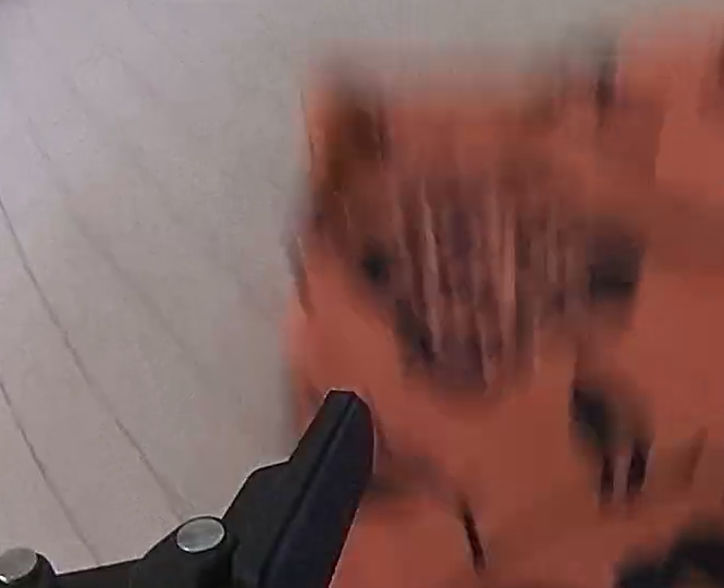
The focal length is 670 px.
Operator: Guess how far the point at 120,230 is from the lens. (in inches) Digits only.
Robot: 9.1
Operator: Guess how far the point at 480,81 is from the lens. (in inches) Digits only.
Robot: 8.9
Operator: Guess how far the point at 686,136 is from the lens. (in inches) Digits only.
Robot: 7.1
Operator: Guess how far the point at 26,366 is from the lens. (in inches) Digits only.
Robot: 8.0
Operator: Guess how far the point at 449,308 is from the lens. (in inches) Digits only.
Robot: 6.4
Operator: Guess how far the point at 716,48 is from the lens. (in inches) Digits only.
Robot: 8.2
